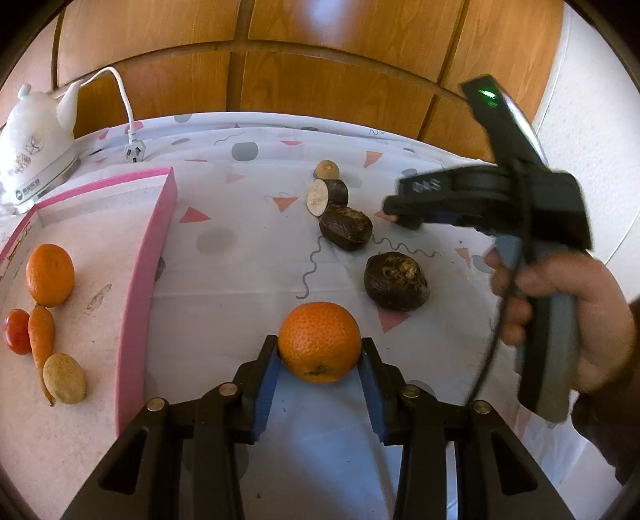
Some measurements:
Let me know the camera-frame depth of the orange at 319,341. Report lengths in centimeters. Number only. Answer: 9.9
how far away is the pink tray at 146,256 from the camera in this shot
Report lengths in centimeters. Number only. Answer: 11.1
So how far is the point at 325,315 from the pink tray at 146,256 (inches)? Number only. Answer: 4.0
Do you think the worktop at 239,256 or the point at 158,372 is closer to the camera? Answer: point at 158,372
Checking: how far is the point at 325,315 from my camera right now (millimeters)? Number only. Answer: 106
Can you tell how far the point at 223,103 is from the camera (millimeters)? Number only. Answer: 310
